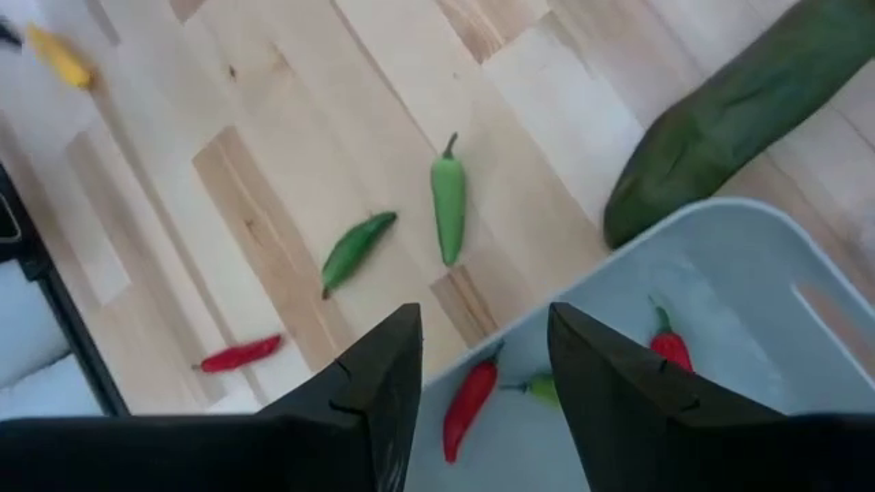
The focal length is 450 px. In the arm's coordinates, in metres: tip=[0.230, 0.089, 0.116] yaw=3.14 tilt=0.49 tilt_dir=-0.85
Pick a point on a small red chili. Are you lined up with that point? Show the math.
Small red chili: at (666, 343)
Going straight down, the gripper lands at: (544, 288)
Error right in the picture ≈ 0.054 m
Error up in the picture ≈ -0.023 m
Picture right, in the arm's axes = (cos(yaw), sin(yaw)) = (cos(3.14), sin(3.14)) = (-1.000, 0.002)
Picture up, in the arm's axes = (-sin(yaw), cos(yaw)) = (-0.002, -1.000)
Move = error right * picture right + error up * picture up = 0.054 * (-1.000, 0.002) + (-0.023) * (-0.002, -1.000) = (-0.054, 0.023) m
New position = tip + move = (0.230, 0.089) + (-0.054, 0.023) = (0.176, 0.112) m
Length of the move = sqrt((-0.054)^2 + 0.023^2) = 0.059 m
Lined up (within 0.02 m)? 0.059 >= 0.02, so no
